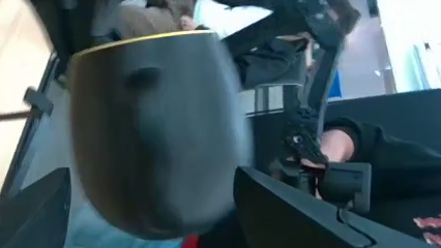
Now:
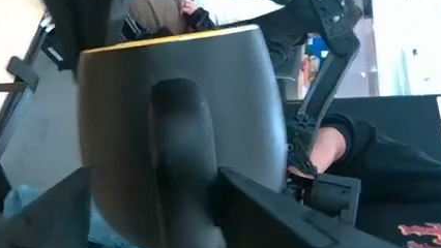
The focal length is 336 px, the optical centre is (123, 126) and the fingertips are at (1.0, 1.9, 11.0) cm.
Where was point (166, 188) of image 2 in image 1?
[144, 167]
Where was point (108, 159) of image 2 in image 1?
[95, 153]
